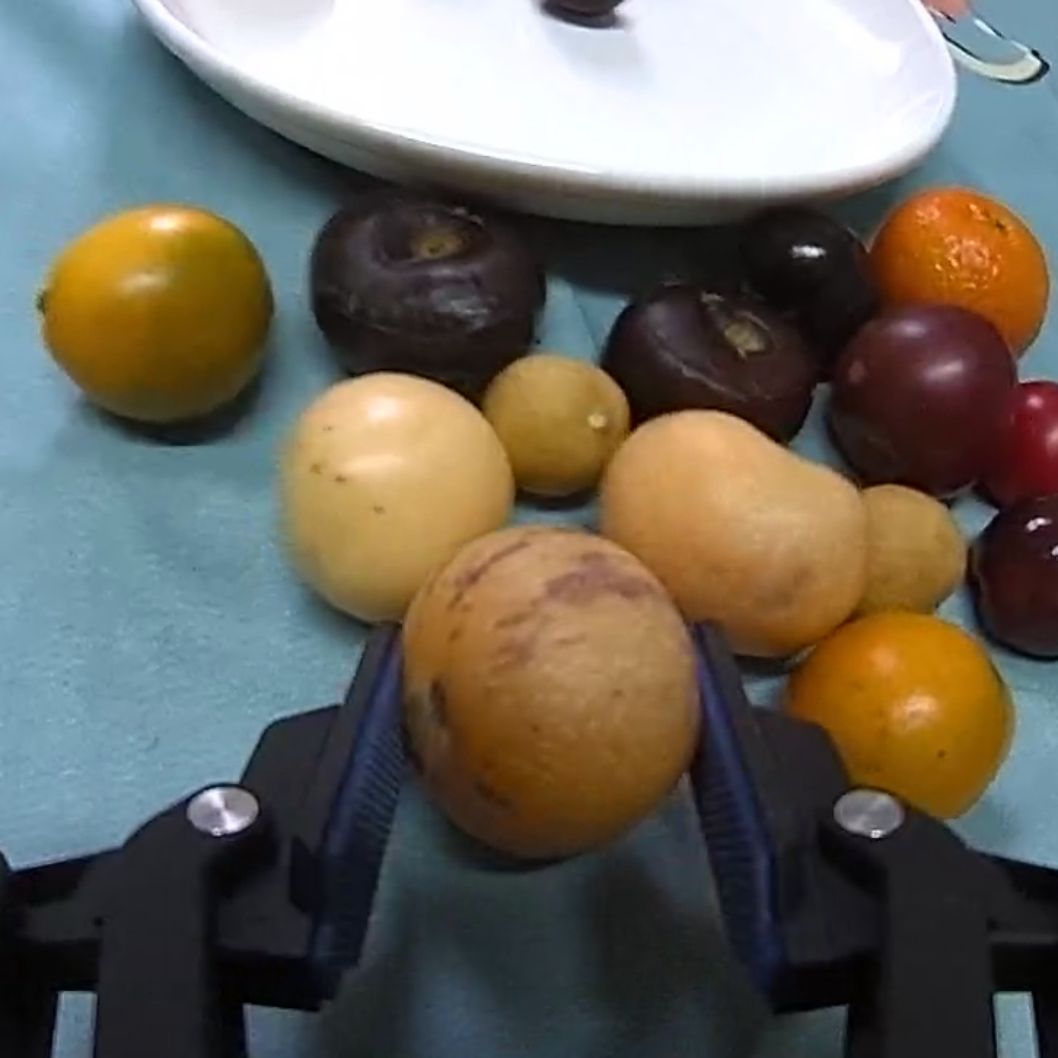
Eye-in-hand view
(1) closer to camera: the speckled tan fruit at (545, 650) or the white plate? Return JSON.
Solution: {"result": "speckled tan fruit"}
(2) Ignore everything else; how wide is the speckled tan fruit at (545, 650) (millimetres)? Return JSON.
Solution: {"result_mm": 34}
